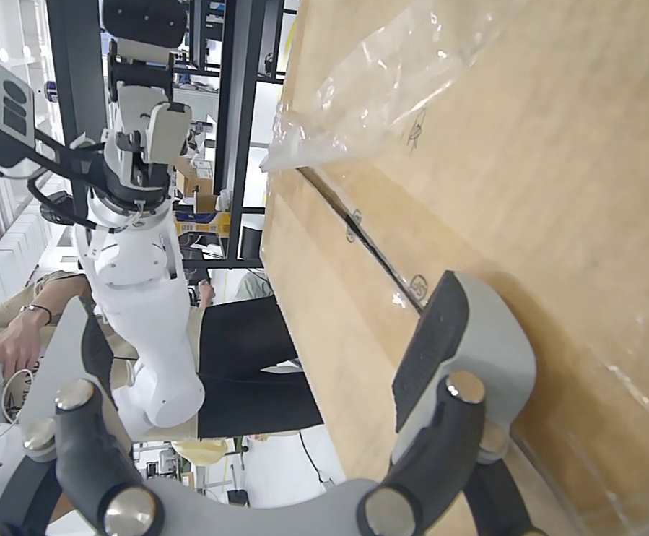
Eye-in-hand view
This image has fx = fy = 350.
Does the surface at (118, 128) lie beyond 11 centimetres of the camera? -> Yes.
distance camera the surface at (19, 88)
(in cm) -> ~22.5 centimetres.
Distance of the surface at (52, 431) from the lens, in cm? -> ~6.6 centimetres.
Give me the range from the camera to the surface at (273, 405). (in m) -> ~0.793 metres.
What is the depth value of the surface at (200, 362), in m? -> ~0.772 metres.
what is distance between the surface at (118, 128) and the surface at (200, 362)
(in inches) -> ~24.8 inches.
